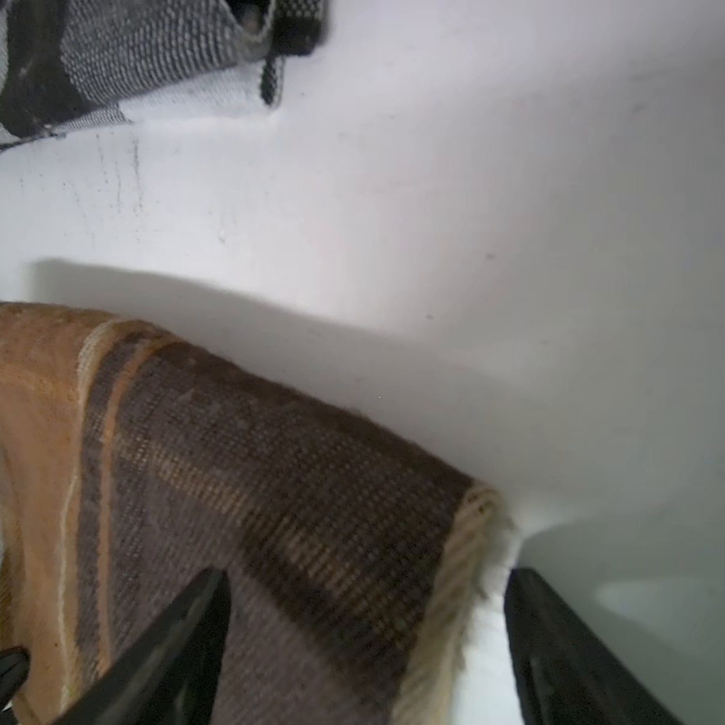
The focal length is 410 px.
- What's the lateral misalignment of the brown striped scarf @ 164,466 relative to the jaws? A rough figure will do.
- Seen from the wrist camera, the brown striped scarf @ 164,466 is offset from the fingertips by 6 centimeters to the left.
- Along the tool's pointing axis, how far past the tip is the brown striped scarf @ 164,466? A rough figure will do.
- In the gripper's forward direction, the gap from the tips to the brown striped scarf @ 164,466 measures 3 centimeters.
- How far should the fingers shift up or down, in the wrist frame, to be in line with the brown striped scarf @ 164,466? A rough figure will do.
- In the eye-in-hand camera, the up/down gap between the gripper's aim and the brown striped scarf @ 164,466 is 1 centimeter up.
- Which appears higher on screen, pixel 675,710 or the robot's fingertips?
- In the photo, the robot's fingertips appear higher than pixel 675,710.
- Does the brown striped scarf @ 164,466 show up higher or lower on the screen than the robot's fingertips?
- The brown striped scarf @ 164,466 is higher in the camera image.
